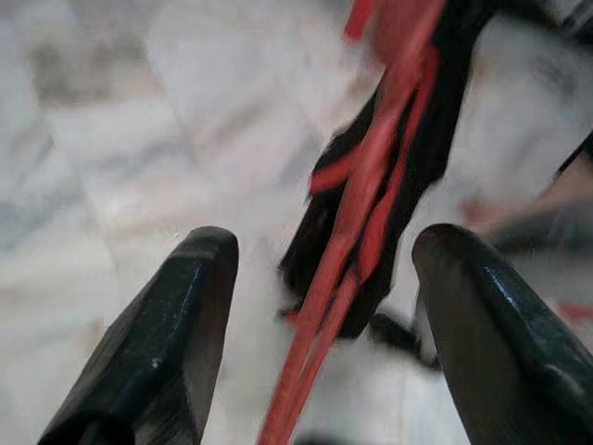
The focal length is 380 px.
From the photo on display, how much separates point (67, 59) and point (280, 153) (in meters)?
0.66

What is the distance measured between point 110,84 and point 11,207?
406 millimetres

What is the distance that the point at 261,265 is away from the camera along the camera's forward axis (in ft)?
2.81

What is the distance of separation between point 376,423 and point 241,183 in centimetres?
60.7

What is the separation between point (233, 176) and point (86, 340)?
0.48 meters

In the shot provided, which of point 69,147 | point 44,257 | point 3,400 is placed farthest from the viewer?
point 69,147

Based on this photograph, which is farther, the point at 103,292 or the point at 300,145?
the point at 300,145

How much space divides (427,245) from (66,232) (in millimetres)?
930

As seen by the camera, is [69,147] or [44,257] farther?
[69,147]

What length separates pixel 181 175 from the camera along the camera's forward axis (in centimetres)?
92.7

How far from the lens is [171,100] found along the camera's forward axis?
1.02 m

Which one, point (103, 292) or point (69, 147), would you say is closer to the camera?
point (103, 292)

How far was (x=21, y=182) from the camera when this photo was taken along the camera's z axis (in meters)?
0.88

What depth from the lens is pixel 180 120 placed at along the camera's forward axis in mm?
996

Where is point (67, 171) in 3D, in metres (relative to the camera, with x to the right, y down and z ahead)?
(-0.566, -0.126, 0.898)

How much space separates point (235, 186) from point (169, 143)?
8.39 inches

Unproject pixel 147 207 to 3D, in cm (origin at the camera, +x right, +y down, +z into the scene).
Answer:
(-36.3, -4.0, 88.2)

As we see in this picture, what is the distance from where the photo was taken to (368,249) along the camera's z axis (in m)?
0.17

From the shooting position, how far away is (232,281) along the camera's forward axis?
9.6 cm

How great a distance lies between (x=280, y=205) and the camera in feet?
3.04

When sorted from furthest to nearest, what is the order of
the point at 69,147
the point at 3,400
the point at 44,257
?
the point at 69,147 → the point at 44,257 → the point at 3,400

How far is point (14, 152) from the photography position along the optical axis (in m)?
0.91

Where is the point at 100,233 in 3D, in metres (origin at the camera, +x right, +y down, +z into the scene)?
(-0.456, 0.020, 0.845)
